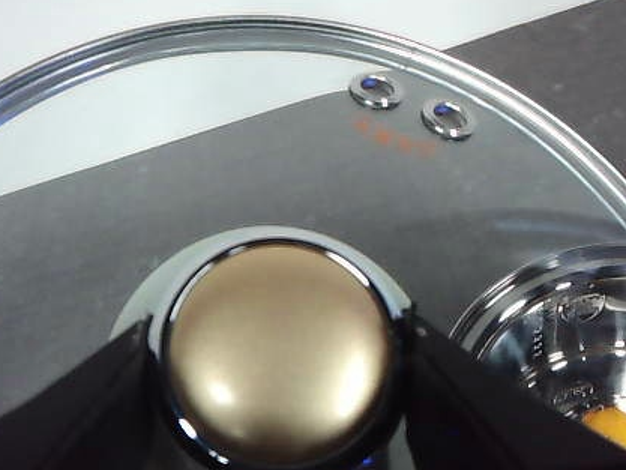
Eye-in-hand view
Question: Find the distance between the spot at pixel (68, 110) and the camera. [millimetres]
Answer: 785 mm

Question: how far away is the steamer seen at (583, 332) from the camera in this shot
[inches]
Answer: 16.7 in

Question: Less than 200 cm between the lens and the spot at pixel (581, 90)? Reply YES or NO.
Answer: YES

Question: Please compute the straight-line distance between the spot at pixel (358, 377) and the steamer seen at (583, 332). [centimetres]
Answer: 35.4 cm

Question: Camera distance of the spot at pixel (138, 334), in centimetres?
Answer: 11.7 cm

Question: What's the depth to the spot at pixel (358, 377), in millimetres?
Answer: 108 mm

